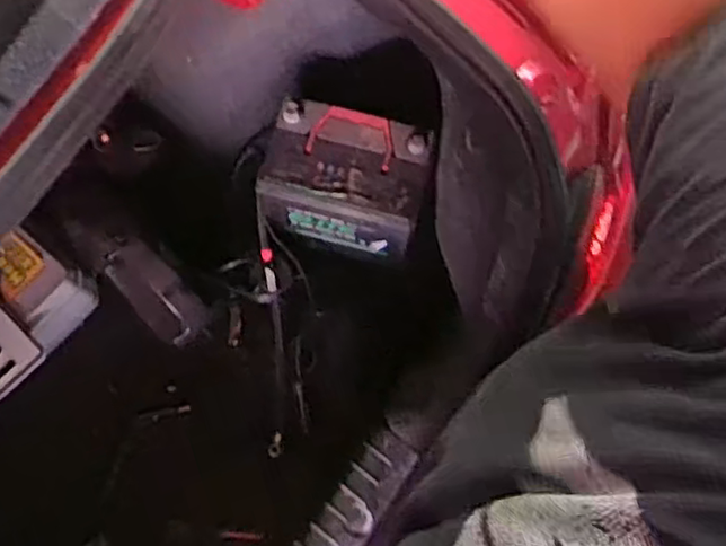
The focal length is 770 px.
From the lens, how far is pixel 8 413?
1019 millimetres

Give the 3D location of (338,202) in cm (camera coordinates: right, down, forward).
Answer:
(-2.9, -8.5, 92.4)

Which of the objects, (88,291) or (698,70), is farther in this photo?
(88,291)

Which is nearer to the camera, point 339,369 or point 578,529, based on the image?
point 578,529

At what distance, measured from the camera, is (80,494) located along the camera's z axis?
1032 mm

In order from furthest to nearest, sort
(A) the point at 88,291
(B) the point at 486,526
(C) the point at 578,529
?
(A) the point at 88,291 > (B) the point at 486,526 > (C) the point at 578,529

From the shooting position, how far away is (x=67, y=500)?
102.8cm

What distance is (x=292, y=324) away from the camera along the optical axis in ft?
3.402

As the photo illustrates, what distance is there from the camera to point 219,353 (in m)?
1.042

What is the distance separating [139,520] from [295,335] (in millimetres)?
324

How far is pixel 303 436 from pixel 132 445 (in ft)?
0.771

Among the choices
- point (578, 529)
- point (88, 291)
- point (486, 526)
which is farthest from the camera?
point (88, 291)

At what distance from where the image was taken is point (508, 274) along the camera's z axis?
0.616m

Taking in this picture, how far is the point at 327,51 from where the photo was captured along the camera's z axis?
0.961 metres

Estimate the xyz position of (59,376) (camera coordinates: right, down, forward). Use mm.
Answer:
(-409, 139, 1036)

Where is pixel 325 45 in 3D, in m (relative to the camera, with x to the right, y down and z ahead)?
(-0.047, -0.282, 0.953)

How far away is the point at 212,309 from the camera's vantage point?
1036 mm

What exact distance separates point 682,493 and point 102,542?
928 mm

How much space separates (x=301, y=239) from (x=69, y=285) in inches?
11.74

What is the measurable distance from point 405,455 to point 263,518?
280 mm

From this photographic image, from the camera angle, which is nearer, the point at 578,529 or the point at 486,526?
the point at 578,529

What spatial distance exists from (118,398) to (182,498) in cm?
15.9

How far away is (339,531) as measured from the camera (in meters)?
0.825
